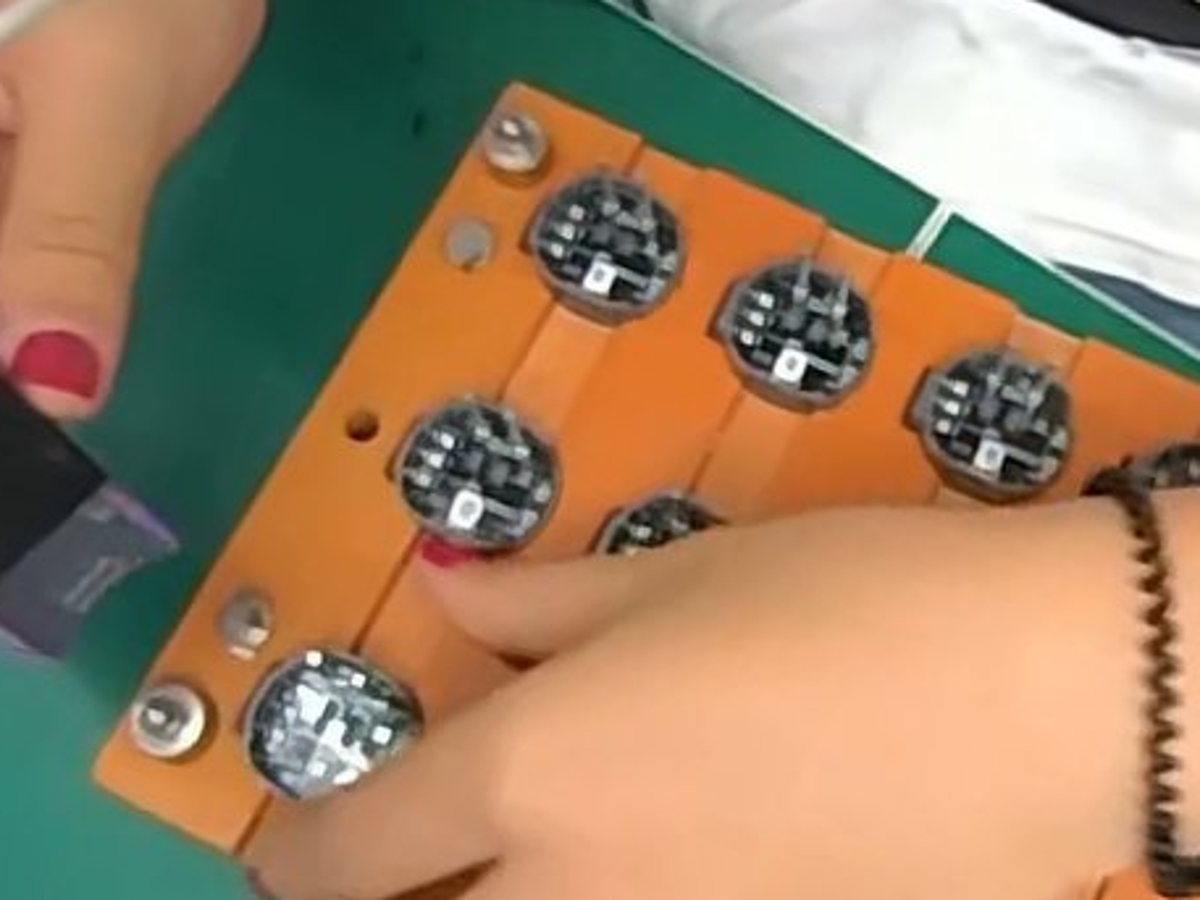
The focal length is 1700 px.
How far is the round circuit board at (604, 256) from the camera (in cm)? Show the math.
Endpoints: (525, 242), (684, 242)
Physical size ≈ 3.0 cm
Size in pixels = 684 − 525 = 159 px
Depth = focal length × physical size / size in pixels = 1700 × 3.0 / 159 = 32.1 cm
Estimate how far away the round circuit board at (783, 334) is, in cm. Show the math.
Endpoints: (712, 333), (875, 334)
Physical size ≈ 3.0 cm
Size in pixels = √((875 − 712)² + (334 − 333)²) = 163 px
Depth = focal length × physical size / size in pixels = 1700 × 3.0 / 163 = 31.3 cm
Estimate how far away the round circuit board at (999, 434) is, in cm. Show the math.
Endpoints: (904, 424), (1073, 424)
Physical size ≈ 3.1 cm
Size in pixels = 1073 − 904 = 169 px
Depth = focal length × physical size / size in pixels = 1700 × 3.1 / 169 = 31.2 cm
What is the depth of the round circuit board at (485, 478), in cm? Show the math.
Endpoints: (392, 476), (558, 476)
Physical size ≈ 3.0 cm
Size in pixels = 558 − 392 = 166 px
Depth = focal length × physical size / size in pixels = 1700 × 3.0 / 166 = 30.7 cm
